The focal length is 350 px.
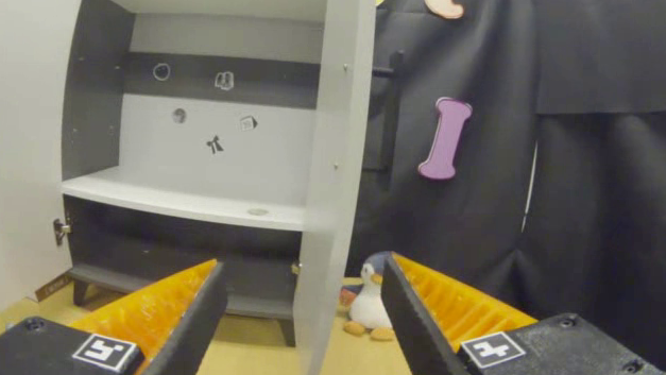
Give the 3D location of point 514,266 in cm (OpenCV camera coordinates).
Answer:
(71.9, 38.0, 118.8)

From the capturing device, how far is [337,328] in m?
0.810

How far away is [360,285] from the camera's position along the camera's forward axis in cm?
83.0

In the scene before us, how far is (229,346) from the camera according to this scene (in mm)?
654

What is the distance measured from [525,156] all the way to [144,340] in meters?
1.291

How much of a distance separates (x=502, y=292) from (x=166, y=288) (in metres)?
1.447

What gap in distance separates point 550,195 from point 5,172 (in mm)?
1423

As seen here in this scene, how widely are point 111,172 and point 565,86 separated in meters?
1.366

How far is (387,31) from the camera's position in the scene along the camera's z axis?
1002mm

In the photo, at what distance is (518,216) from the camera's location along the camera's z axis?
1167mm

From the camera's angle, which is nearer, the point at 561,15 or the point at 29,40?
the point at 29,40

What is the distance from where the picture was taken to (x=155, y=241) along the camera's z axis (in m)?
0.811

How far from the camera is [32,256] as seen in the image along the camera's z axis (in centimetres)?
40.8

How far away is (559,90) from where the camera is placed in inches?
36.60

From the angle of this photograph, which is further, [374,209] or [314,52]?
[374,209]

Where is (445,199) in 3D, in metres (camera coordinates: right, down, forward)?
(0.394, 0.057, 1.150)

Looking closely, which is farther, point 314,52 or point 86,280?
point 314,52
